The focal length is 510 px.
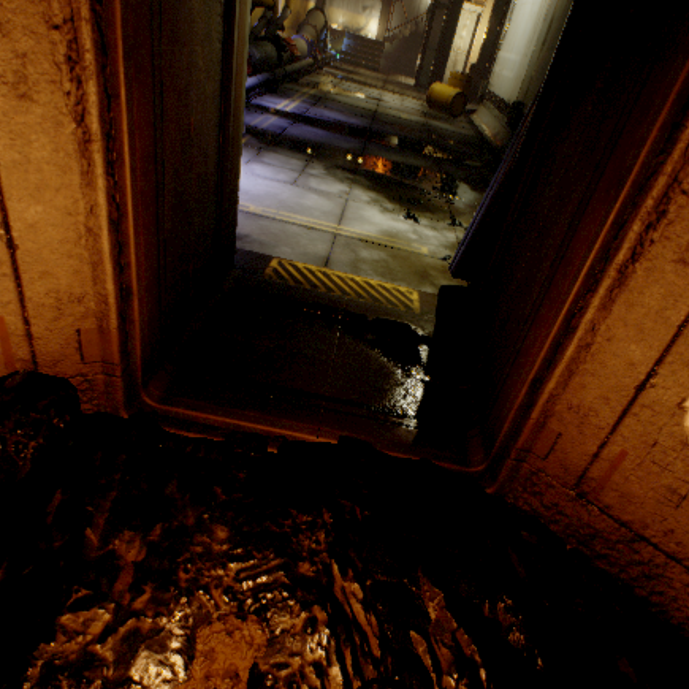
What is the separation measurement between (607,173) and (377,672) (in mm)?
2128

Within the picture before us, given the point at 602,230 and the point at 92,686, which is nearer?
the point at 92,686

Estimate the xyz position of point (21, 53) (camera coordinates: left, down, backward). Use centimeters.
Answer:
(101, -90, -178)

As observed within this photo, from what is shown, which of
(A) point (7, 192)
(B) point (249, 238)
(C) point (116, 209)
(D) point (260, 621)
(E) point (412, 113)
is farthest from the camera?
(E) point (412, 113)

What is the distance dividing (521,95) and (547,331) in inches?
544

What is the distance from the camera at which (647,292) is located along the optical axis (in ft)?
6.45

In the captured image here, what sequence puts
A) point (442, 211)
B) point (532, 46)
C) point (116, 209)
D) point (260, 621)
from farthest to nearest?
point (532, 46) > point (442, 211) > point (116, 209) > point (260, 621)

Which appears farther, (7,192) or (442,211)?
(442,211)

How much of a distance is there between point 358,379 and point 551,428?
4.44 ft

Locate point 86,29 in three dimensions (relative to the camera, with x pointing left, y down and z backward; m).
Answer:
(0.82, -0.99, -1.80)

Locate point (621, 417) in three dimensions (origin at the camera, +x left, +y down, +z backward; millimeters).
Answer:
(-1209, 325, -2132)

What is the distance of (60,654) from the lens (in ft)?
4.83

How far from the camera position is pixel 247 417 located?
2.75m

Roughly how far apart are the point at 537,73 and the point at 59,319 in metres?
13.8

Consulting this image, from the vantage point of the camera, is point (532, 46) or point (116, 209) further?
point (532, 46)

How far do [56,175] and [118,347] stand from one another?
75cm

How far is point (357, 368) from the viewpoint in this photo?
11.4 ft

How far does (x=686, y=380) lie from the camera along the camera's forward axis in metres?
1.93

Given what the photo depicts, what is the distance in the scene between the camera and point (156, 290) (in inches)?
103

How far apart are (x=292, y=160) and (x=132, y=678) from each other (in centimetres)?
784

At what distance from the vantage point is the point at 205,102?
302 cm

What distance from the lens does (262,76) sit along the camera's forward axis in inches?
530

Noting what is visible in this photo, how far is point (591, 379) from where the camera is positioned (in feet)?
7.17
